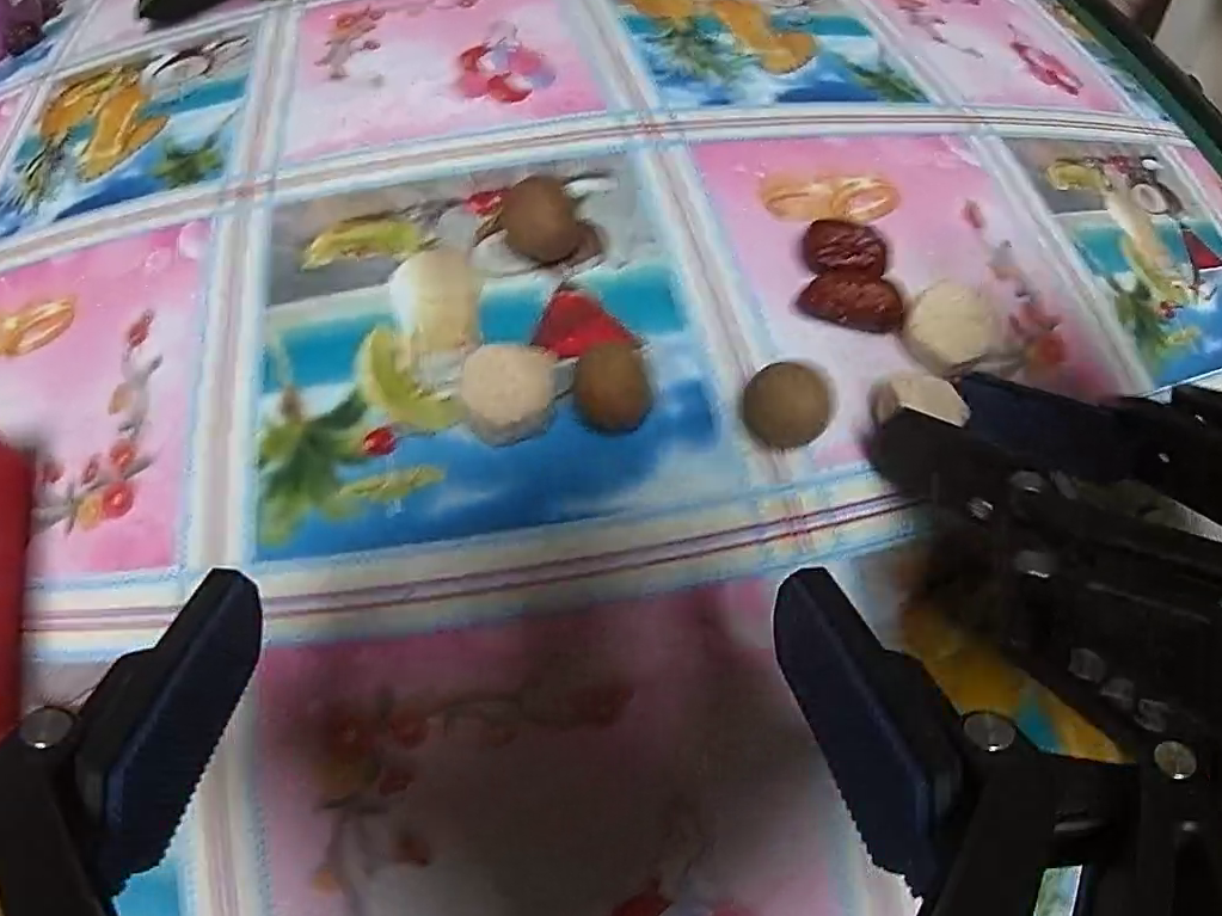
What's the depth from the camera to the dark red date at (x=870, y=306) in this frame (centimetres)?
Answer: 18.5 centimetres
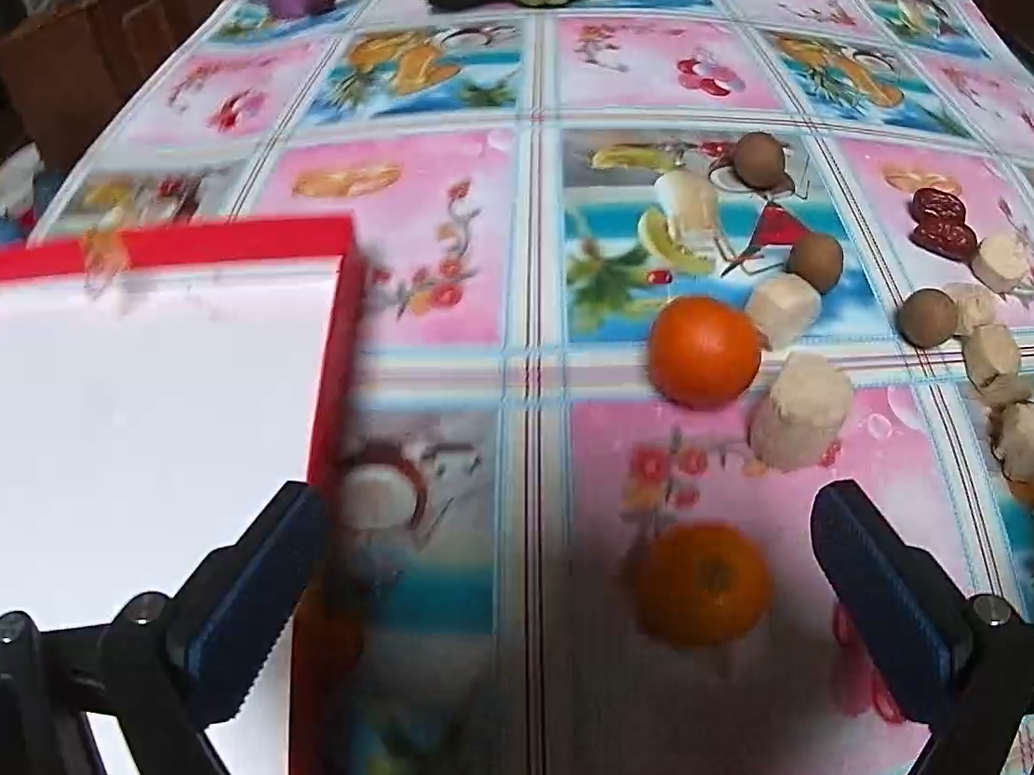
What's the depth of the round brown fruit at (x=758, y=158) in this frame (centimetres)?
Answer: 22.1 centimetres
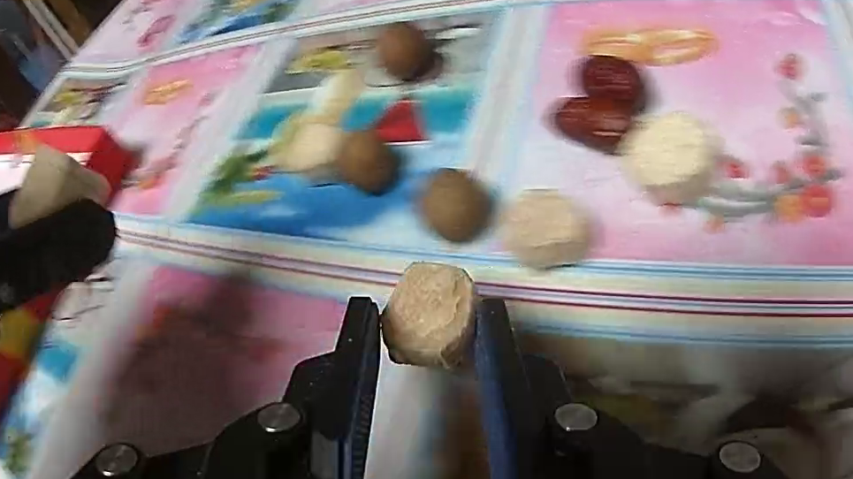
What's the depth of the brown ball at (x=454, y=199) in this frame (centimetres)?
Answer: 15.6 centimetres
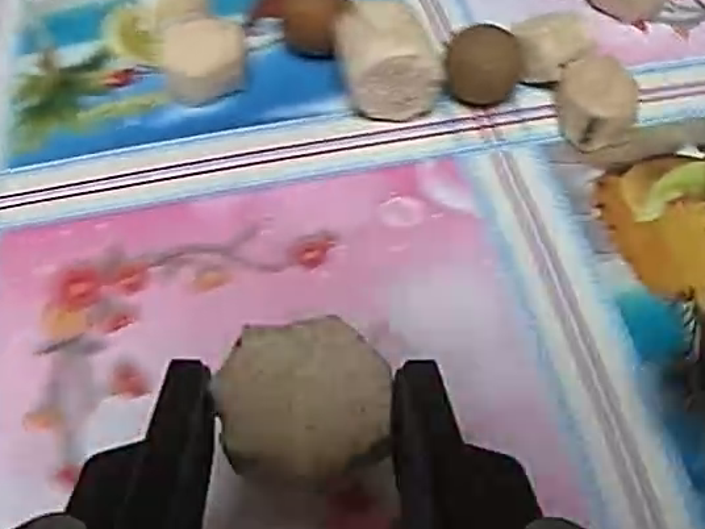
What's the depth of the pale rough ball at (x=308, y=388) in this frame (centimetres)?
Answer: 11.2 centimetres
